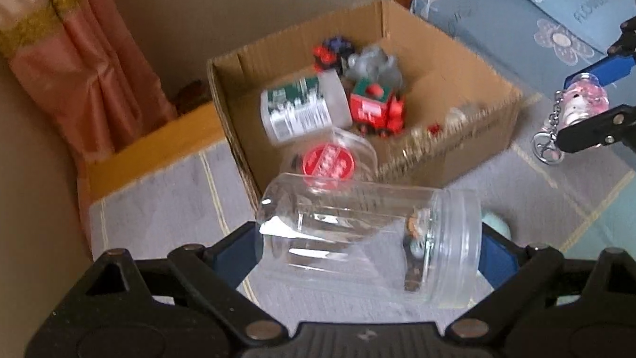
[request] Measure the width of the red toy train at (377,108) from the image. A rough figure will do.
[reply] about 5 cm
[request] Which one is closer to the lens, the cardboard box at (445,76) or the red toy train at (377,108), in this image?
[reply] the red toy train
